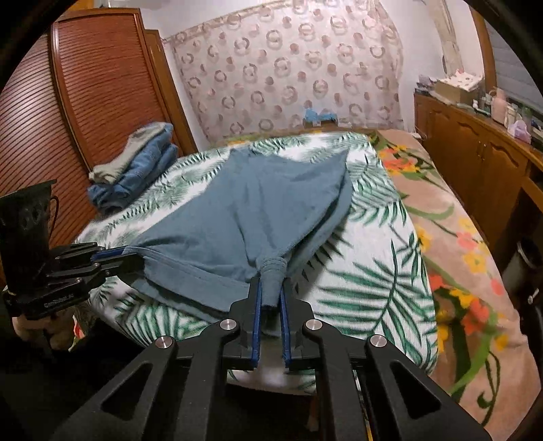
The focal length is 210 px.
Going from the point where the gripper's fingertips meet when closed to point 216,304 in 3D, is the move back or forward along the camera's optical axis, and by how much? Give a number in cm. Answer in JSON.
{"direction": "forward", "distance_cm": 3.8}

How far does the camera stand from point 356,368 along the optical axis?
2.55 inches

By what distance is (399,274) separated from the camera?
160 millimetres

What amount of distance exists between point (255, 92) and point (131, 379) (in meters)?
2.203

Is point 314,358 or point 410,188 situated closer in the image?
point 314,358

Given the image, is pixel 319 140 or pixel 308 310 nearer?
pixel 308 310

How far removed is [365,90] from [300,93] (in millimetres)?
608

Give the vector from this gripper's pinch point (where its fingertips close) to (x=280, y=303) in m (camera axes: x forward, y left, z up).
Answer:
(-0.026, -0.006, 0.002)

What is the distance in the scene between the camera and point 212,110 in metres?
1.929

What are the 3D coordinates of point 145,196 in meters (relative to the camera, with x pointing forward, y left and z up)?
(0.421, 0.275, 0.086)

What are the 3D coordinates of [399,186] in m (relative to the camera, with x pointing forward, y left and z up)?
(0.661, -0.485, 0.179)

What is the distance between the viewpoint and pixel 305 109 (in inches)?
68.97

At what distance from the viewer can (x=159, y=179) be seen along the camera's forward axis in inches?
18.54

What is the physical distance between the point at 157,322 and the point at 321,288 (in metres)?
0.156

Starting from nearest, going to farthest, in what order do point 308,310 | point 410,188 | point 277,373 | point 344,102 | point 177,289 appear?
point 308,310 < point 277,373 < point 177,289 < point 410,188 < point 344,102

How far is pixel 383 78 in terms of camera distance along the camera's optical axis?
4.266 feet

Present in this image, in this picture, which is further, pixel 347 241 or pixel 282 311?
pixel 347 241

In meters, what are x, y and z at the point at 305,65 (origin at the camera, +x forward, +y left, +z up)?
(1.451, -0.347, 1.522)

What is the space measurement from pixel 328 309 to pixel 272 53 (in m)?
2.127

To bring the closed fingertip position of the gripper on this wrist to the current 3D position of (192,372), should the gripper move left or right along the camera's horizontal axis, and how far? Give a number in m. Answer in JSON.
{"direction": "left", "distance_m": 0.024}

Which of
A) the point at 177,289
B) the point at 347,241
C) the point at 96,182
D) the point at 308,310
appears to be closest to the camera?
the point at 308,310

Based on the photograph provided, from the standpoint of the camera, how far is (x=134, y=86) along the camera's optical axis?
0.833 meters

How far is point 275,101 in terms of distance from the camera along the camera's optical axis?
1763 millimetres

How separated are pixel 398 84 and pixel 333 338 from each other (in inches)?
86.09

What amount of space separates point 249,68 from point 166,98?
0.967m

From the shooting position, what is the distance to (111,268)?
15.4cm

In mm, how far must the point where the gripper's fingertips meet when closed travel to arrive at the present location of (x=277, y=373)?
62
